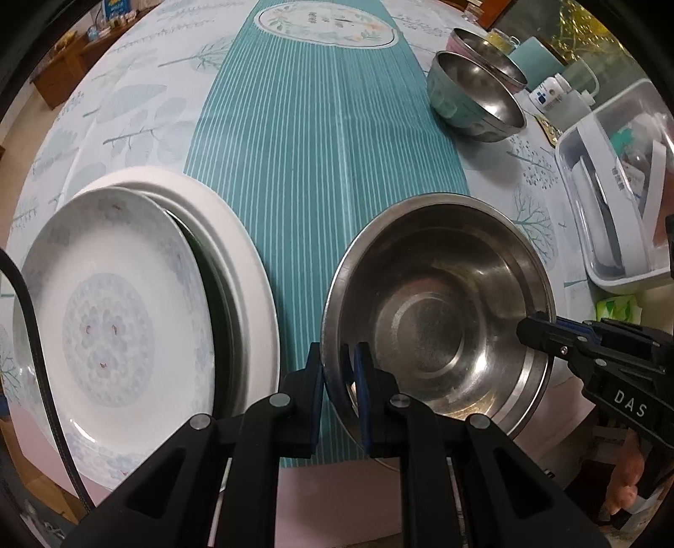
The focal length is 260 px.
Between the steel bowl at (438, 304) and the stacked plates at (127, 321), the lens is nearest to the stacked plates.
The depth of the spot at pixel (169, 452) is 5.0 cm.
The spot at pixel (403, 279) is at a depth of 15.5 cm.
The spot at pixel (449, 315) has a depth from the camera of 16.3 cm.
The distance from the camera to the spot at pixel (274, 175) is 16.1 cm.
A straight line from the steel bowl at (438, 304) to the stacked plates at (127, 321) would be 19.5 cm long.
